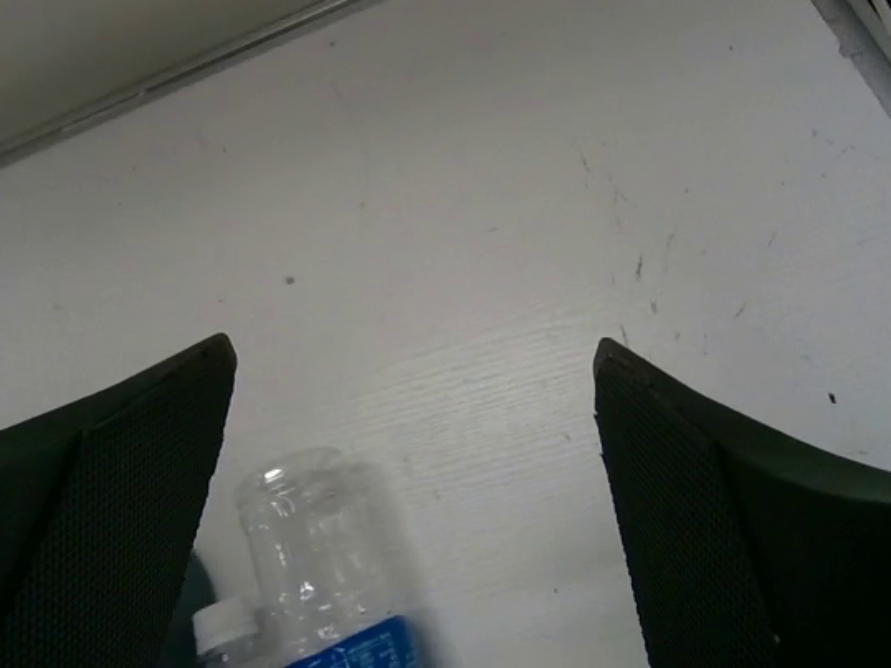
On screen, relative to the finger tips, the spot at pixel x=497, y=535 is lower.
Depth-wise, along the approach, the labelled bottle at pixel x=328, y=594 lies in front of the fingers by 1.2 centimetres.
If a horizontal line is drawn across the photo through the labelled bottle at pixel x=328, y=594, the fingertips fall above it.
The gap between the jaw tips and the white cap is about 27.5 centimetres.
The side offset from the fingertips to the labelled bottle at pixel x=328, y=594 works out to 5.8 centimetres left.
